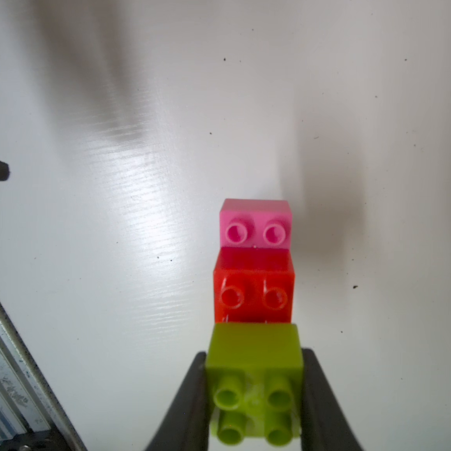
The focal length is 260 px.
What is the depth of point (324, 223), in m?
0.216
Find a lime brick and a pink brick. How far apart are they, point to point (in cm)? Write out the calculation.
Lime brick: at (253, 362), depth ≈ 8.0 cm
Pink brick: at (256, 222), depth ≈ 11.0 cm
Offset across the image ≈ 4.0 cm
Depth offset = 11.0 − 8.0 = 3.0 cm
Total distance = √(offset across the image² + depth offset²) = √(4.0² + 3.0²) = 5.0 cm
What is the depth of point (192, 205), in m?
0.210
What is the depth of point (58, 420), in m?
0.294
